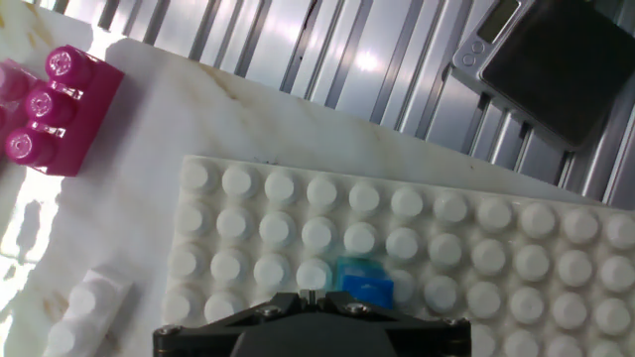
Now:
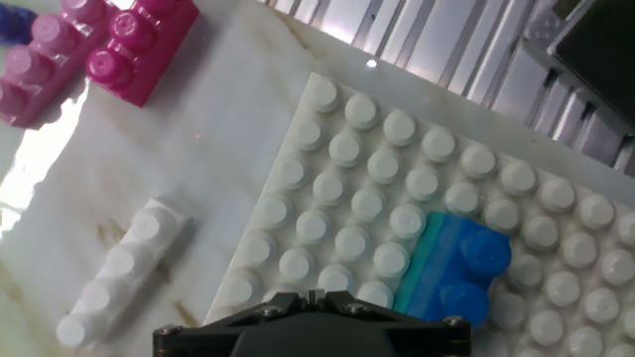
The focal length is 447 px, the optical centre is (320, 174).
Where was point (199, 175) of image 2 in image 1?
[139, 238]
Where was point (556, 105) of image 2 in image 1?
[492, 127]
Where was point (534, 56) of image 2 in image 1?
[464, 81]
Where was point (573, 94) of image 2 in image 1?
[509, 115]
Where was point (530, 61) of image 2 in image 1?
[462, 87]
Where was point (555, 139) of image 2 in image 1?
[492, 163]
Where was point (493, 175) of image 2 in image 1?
[427, 212]
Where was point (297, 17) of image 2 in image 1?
[222, 68]
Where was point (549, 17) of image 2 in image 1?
[474, 41]
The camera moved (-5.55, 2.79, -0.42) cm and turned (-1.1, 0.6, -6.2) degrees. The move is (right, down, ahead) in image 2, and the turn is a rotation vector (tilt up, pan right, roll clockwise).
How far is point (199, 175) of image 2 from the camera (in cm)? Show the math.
Match in image 1: (139, 238)
Lens distortion: small
Corrected for the turn = (139, 238) rotated by (1.1, -0.6, 6.2) degrees = (129, 209)
Shift in x = 129 - 199 = -70 px
Pixels from centre = 129 - 320 = -191 px
Depth = (focal length × move right - pixels from centre × move ahead) / shift = (447 × (-5.55) - (-191) × (-0.42)) / (-70) = (-2480.85 - 80.22) / (-70) = -2561.07 / (-70) = 36.6 cm
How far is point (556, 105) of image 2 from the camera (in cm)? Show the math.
Match in image 1: (492, 127)
Lens distortion: small
Corrected for the turn = (492, 127) rotated by (1.1, -0.6, 6.2) degrees = (491, 137)
Shift in x = 491 - 556 = -65 px
Pixels from centre = 491 - 320 = 171 px
Depth = (focal length × move right - pixels from centre × move ahead) / shift = (447 × (-5.55) - 171 × (-0.42)) / (-65) = (-2480.85 - (-71.82)) / (-65) = -2409.03 / (-65) = 37.1 cm
